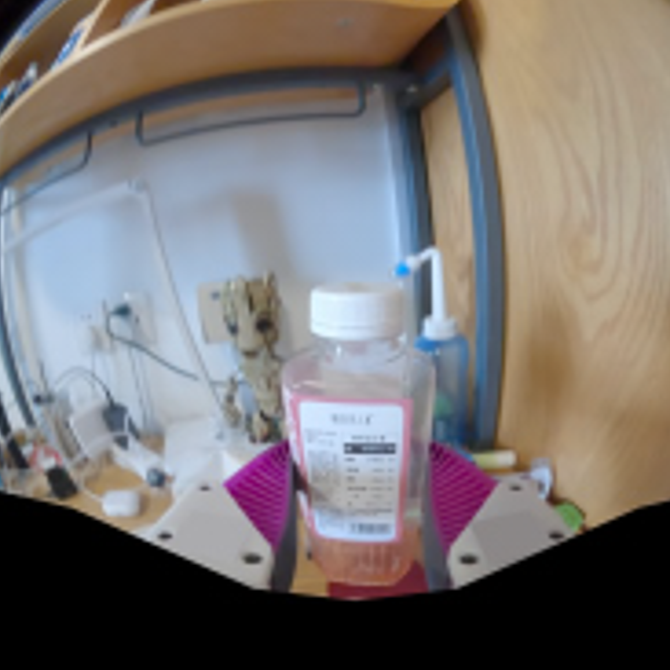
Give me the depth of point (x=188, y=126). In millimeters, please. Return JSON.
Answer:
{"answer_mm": 379}
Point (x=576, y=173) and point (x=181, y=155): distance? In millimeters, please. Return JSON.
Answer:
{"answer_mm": 505}
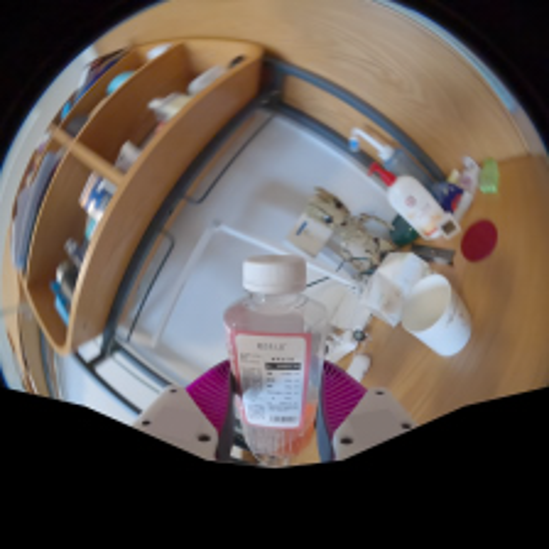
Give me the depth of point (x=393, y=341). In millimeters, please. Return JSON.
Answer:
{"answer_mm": 314}
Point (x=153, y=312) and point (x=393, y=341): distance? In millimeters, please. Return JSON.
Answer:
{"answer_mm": 577}
